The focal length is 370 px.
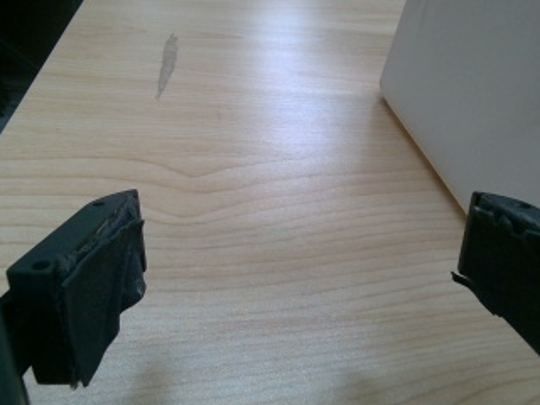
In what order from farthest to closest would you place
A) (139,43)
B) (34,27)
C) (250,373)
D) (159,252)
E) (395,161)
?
(34,27) → (139,43) → (395,161) → (159,252) → (250,373)

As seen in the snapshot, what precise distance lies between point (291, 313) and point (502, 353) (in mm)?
76

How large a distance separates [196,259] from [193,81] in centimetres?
13.6

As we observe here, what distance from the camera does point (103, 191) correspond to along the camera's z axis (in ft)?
0.51

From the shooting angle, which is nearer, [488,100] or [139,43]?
[488,100]

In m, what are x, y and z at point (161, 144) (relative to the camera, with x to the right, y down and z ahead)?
(-0.055, -0.029, 0.182)

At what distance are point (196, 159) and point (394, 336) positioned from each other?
0.379 feet

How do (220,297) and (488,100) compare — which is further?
(488,100)

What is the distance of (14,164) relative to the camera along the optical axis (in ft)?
0.52

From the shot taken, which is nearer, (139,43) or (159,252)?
(159,252)

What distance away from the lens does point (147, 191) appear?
159 mm

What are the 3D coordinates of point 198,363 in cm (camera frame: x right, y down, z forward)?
(-2.2, 4.9, 11.1)

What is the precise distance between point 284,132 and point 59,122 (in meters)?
0.12

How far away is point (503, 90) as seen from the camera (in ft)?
0.48

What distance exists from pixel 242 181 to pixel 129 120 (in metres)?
0.07

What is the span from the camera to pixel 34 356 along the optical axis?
0.06 m

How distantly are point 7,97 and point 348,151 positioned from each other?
136.4 cm

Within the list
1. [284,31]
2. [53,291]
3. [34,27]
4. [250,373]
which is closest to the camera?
[53,291]

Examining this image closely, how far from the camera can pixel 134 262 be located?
0.276 ft

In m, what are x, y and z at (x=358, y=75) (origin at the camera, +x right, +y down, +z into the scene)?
(0.066, -0.095, 0.272)

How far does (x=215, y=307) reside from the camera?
0.411 ft

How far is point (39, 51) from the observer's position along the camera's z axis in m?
1.10

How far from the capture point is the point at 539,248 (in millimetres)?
74
